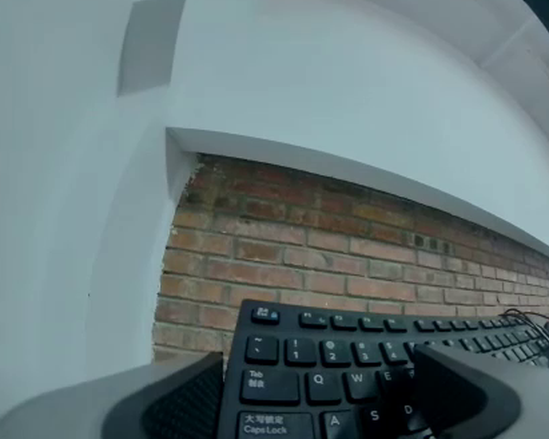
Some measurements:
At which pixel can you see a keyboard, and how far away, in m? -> (325, 384), 0.071 m
